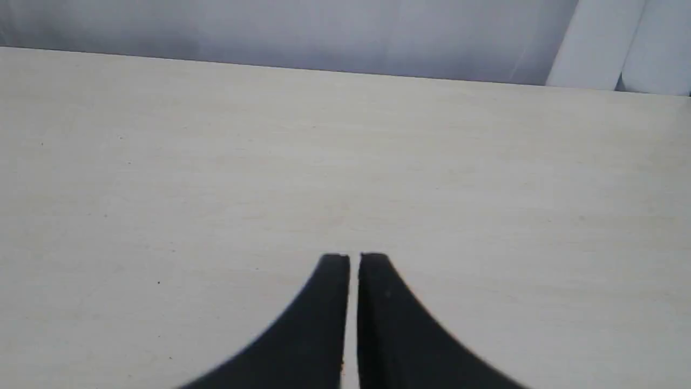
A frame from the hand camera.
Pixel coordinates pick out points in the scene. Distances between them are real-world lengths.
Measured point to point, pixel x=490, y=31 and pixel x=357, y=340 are 62.7 cm apart.
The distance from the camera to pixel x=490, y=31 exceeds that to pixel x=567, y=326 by 33.1 cm.
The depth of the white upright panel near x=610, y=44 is 62.1 cm.
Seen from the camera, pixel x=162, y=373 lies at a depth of 27.9 cm.
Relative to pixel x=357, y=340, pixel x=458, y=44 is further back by 55.6 cm.
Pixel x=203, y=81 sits 61.2 cm from the camera.
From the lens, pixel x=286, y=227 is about 39.2 cm away.
